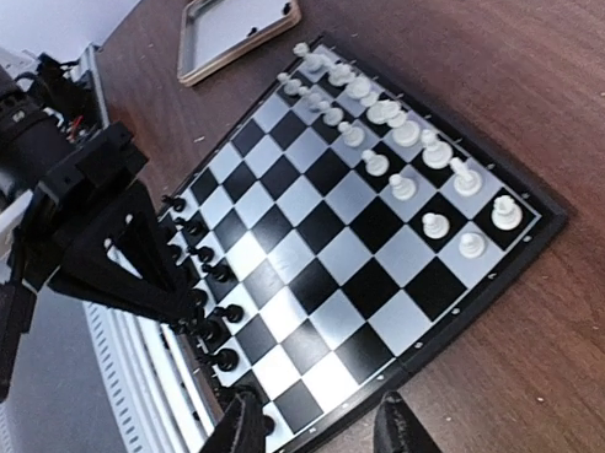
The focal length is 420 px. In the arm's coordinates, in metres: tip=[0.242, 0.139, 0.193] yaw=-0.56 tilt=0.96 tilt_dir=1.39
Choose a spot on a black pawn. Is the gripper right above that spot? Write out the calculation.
Black pawn: at (233, 313)
Going straight down, the gripper lands at: (454, 381)
Error right in the picture ≈ -0.164 m
Error up in the picture ≈ 0.060 m
Picture right, in the arm's axes = (cos(yaw), sin(yaw)) = (cos(-0.56), sin(-0.56)) = (0.847, -0.531)
Picture up, in the arm's axes = (-sin(yaw), cos(yaw)) = (0.531, 0.847)
Move = error right × picture right + error up × picture up = -0.164 × (0.847, -0.531) + 0.060 × (0.531, 0.847) = (-0.107, 0.138) m
Goal = tip + move = (0.242, 0.139) + (-0.107, 0.138) = (0.135, 0.277) m
Distance to move = √((-0.107)² + 0.138²) = 0.175 m
Lined up (within 0.02 m)? 0.175 ≥ 0.02, so no
